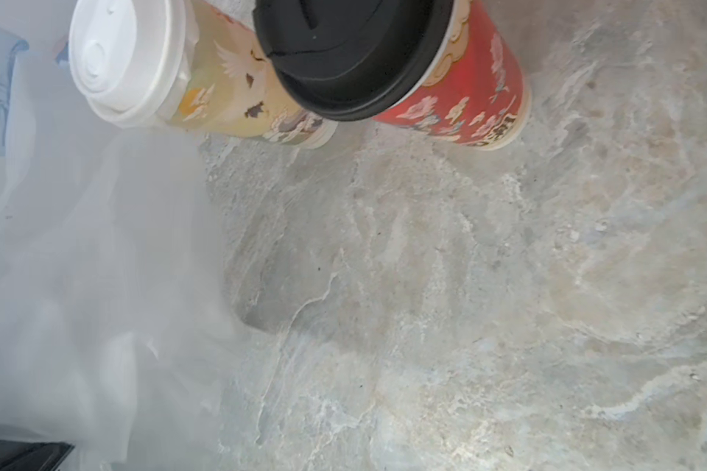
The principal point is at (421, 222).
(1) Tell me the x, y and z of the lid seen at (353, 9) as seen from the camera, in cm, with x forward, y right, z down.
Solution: (18.7, -1.7, -7.5)
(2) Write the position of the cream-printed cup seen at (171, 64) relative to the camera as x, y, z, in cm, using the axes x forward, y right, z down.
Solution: (26.8, -12.2, -8.0)
